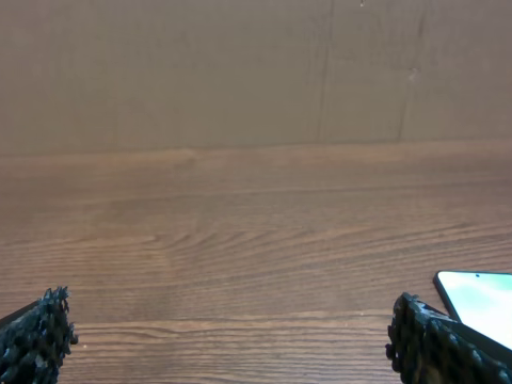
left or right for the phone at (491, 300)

I'd say right.

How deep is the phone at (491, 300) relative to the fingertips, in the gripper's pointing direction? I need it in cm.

Around 15.3 centimetres to go.

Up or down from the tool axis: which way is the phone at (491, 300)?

It's down in the gripper's frame.

